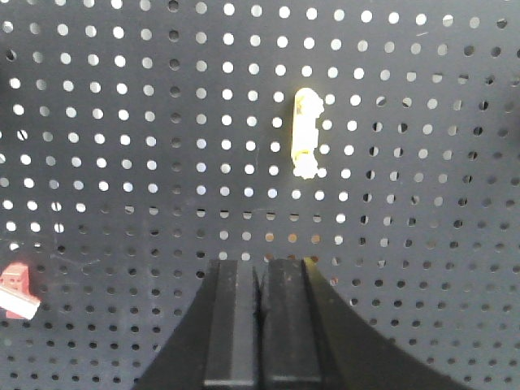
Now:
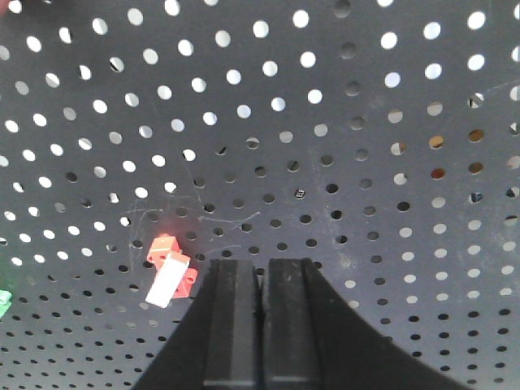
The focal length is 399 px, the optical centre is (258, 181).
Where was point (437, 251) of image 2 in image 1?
hidden
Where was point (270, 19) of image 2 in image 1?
[133, 135]
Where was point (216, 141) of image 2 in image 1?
[79, 201]
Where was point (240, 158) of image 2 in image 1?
[94, 217]
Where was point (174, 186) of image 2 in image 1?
[38, 226]
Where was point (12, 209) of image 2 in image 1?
out of view
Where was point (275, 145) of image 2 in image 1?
[121, 214]
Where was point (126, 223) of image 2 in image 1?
out of view
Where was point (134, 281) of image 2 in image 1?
out of view
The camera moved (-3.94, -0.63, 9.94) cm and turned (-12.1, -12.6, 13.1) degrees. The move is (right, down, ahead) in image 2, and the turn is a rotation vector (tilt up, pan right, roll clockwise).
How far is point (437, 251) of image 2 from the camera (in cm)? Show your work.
Same point in image 1: hidden, so can't triangulate
Estimated depth ≈ 20.9 cm
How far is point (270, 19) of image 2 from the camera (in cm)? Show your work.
Same point in image 1: (133, 135)
Lens distortion: small
Corrected for the turn = (133, 135) rotated by (12.1, 12.6, -13.1) degrees = (204, 71)
Shift in x = 204 − 270 = -66 px
Pixels from centre = 204 − 258 = -54 px
Depth = (focal length × move right − pixels from centre × move ahead) / shift = (399 × (-3.94) − (-54) × 9.94) / (-66) = (-1572.06 − (-536.76)) / (-66) = -1035.3 / (-66) = 15.7 cm
